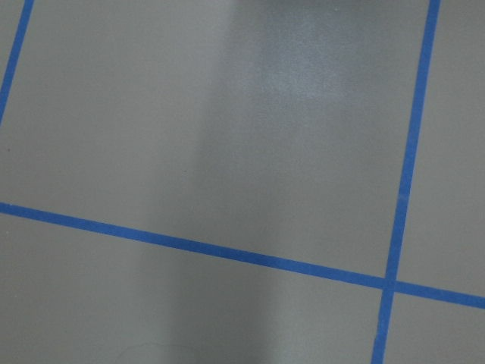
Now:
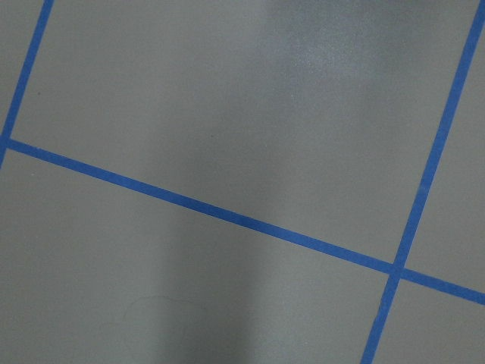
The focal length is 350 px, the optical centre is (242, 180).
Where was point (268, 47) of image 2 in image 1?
[231, 78]
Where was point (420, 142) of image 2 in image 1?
[392, 152]
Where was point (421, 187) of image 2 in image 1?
[400, 196]
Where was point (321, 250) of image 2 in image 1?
[310, 273]
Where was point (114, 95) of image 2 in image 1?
[84, 143]
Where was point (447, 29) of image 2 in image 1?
[400, 41]
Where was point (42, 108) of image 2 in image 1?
[12, 163]
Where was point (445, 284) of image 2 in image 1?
[441, 292]
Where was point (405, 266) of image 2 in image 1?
[397, 279]
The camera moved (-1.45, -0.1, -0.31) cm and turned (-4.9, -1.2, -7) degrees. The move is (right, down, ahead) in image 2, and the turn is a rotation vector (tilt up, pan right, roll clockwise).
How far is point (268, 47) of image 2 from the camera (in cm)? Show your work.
Same point in image 1: (231, 78)
Lens distortion: small
Without the rotation = (231, 78) rotated by (4.9, 1.2, 7) degrees = (253, 45)
Shift in x = 253 − 268 = -15 px
Pixels from centre = 253 − 242 = 11 px
Depth = (focal length × move right − pixels from centre × move ahead) ÷ shift = (350 × (-1.45) − 11 × (-0.31)) ÷ (-15) = (-507.5 − (-3.41)) ÷ (-15) = -504.09 ÷ (-15) = 33.6 cm
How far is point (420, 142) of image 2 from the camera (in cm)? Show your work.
Same point in image 1: (392, 152)
Lens distortion: small
Without the rotation = (392, 152) rotated by (4.9, 1.2, 7) degrees = (406, 141)
Shift in x = 406 − 420 = -14 px
Pixels from centre = 406 − 242 = 164 px
Depth = (focal length × move right − pixels from centre × move ahead) ÷ shift = (350 × (-1.45) − 164 × (-0.31)) ÷ (-14) = (-507.5 − (-50.84)) ÷ (-14) = -456.66 ÷ (-14) = 32.6 cm
